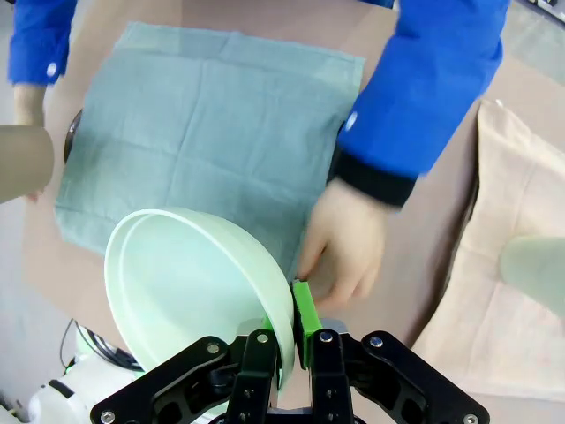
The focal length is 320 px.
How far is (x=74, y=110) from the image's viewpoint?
0.442 metres

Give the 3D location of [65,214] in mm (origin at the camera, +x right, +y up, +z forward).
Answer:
(-351, 7, 425)

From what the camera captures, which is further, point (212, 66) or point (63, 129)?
point (63, 129)

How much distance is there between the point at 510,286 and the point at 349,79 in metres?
0.337

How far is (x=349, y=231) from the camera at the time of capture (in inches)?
10.84

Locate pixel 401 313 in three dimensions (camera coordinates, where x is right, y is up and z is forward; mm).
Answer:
(141, -117, 370)

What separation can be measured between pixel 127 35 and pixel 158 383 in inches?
21.06

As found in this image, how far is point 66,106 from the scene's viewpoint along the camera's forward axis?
44.5 centimetres

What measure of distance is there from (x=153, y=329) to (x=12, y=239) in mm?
1973

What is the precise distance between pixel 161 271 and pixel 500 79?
45.5 cm

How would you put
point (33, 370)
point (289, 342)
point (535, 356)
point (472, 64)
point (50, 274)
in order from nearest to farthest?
point (289, 342) < point (472, 64) < point (535, 356) < point (50, 274) < point (33, 370)

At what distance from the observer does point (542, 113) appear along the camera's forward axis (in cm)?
33.0

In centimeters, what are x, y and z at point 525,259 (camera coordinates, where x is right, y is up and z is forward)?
(25.8, -4.4, 27.8)

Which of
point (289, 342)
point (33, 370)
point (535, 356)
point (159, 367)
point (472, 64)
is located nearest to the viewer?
point (159, 367)

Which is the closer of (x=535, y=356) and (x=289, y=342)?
(x=289, y=342)

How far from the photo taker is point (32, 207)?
0.463m

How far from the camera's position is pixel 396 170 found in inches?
9.94

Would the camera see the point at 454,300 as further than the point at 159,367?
Yes

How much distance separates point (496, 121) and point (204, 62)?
1.303 feet

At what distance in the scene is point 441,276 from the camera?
36.1cm

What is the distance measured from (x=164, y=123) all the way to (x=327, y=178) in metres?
0.237

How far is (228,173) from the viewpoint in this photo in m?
0.394

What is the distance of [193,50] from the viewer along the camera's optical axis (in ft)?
1.322
